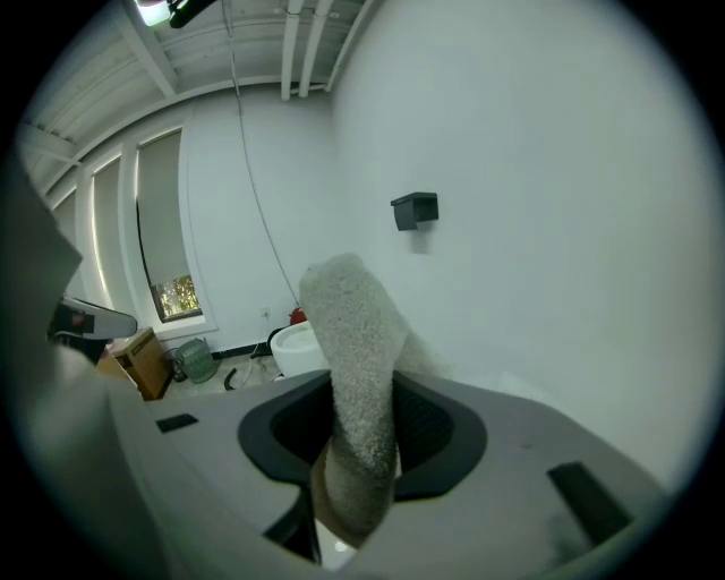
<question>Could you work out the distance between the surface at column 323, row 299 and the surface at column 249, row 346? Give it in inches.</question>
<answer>75.2 inches</answer>
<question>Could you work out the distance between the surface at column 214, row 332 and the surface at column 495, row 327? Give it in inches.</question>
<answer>85.4 inches</answer>
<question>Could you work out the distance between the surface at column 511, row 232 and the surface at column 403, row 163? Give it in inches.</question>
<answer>22.4 inches</answer>
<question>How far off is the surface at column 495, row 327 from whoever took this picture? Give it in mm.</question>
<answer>463 millimetres</answer>
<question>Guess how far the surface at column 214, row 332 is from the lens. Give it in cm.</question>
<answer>137.4 centimetres</answer>
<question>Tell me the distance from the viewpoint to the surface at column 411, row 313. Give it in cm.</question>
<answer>89.7 centimetres</answer>
